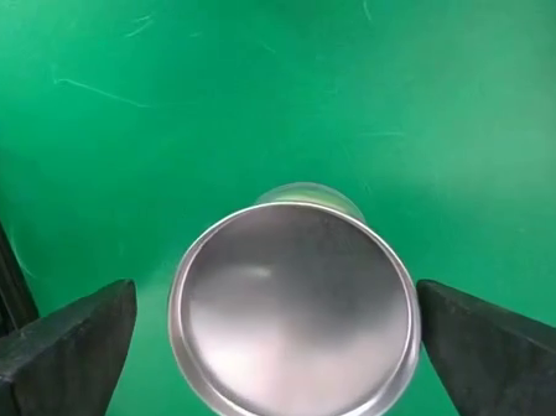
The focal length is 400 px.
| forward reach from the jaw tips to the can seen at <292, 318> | 1 centimeter |
